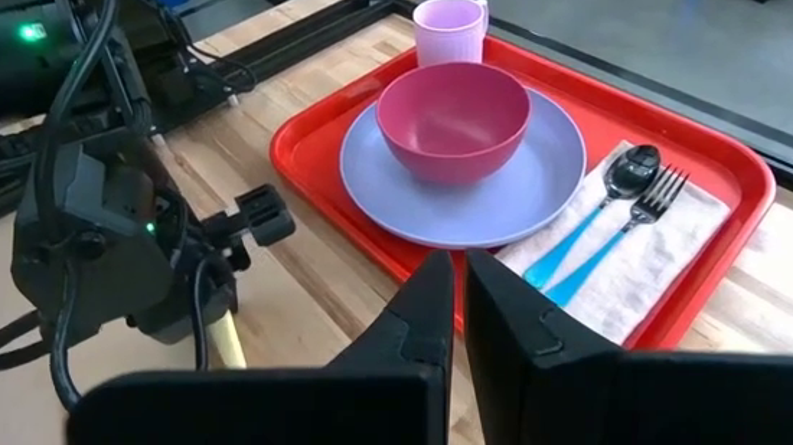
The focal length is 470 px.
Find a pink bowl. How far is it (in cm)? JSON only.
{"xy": [453, 107], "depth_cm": 50.8}
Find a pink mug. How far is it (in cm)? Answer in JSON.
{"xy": [450, 18], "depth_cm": 58.4}
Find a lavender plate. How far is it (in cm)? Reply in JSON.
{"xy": [489, 213], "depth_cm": 46.0}
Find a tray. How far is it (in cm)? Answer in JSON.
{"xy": [613, 115], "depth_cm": 55.2}
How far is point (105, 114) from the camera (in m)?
0.244
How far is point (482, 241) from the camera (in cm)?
40.4
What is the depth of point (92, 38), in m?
0.227
